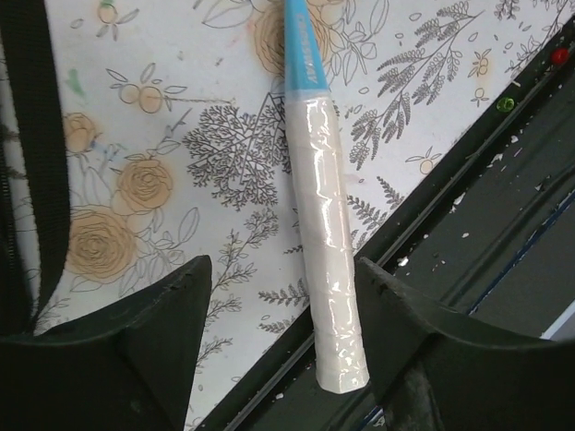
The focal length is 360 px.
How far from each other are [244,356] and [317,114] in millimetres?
144

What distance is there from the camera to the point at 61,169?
6.81 inches

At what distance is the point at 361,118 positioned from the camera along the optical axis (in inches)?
7.83

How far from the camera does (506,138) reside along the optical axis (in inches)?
8.56

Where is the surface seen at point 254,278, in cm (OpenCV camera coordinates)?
(-1.9, 3.6, 20.5)

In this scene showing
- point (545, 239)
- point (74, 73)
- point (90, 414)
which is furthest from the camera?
point (545, 239)

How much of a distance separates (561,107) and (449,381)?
9.02 inches

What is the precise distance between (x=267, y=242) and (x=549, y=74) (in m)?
0.20

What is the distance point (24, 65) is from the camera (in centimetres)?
16.1

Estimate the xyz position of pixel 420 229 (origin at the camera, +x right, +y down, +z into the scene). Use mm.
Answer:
(81, 8, 219)

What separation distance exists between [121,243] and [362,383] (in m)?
0.15

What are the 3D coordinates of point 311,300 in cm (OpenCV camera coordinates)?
(1.3, 4.7, 20.0)

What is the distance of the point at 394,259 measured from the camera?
0.721ft

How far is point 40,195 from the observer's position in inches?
6.67

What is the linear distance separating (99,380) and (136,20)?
0.17m

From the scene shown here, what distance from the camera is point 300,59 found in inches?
6.69

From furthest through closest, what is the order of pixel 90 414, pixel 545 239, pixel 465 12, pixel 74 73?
pixel 545 239
pixel 465 12
pixel 74 73
pixel 90 414

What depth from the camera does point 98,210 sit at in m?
0.18

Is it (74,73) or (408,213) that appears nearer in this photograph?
(74,73)

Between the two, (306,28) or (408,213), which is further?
(408,213)

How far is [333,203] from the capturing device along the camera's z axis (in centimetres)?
18.4

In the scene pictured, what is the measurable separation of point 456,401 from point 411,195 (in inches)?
6.50

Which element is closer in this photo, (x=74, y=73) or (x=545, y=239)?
(x=74, y=73)
